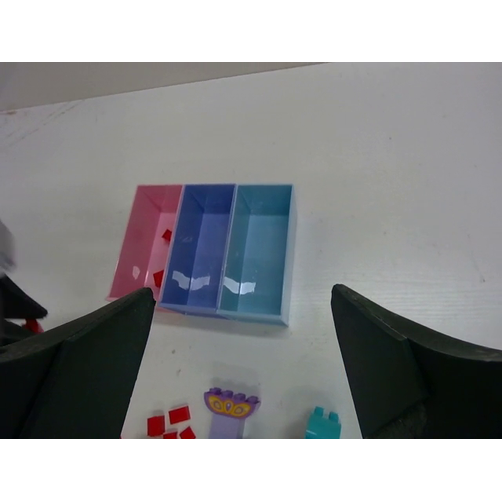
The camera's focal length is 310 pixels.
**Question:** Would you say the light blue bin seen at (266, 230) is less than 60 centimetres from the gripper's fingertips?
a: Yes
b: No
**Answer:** a

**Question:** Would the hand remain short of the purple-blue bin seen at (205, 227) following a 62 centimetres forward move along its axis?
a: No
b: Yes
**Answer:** a

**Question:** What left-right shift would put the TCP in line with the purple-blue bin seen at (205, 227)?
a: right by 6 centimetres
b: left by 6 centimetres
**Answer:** b

